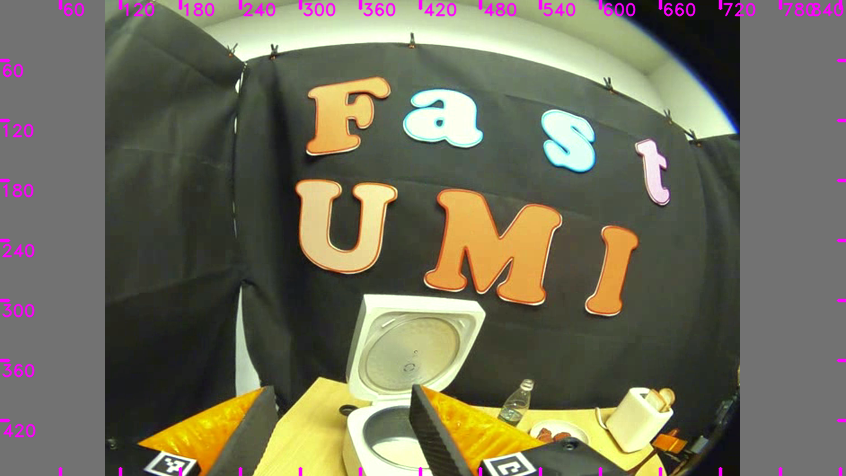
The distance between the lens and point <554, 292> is 786 mm.
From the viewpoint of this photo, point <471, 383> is 780 mm away.
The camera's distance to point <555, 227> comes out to 793 mm.
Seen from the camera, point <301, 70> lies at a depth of 862 mm.
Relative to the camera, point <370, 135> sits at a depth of 837 mm.
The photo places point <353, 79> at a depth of 850 mm.
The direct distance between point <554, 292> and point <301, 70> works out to 1217 mm.
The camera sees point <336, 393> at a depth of 689 mm.
